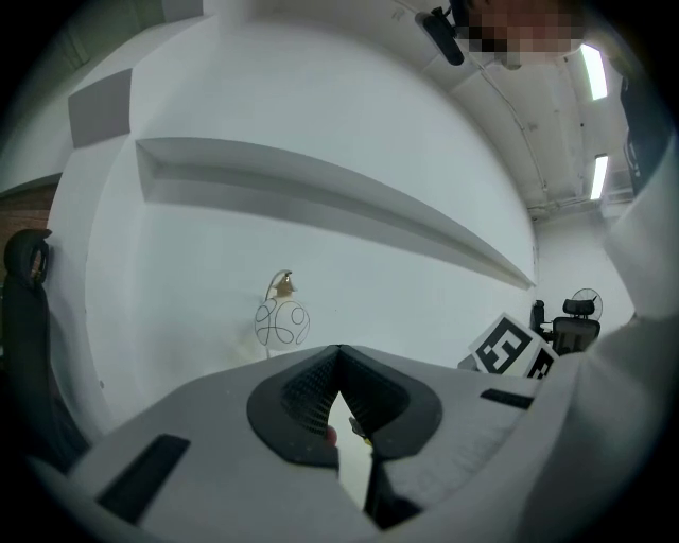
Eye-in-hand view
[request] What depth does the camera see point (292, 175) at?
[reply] around 472 millimeters
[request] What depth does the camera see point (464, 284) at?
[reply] around 909 millimeters
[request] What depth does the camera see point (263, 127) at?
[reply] around 324 millimeters
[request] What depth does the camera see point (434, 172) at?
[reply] around 571 millimeters
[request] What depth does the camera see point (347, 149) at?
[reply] around 415 millimeters
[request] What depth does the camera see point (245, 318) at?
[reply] around 457 millimeters
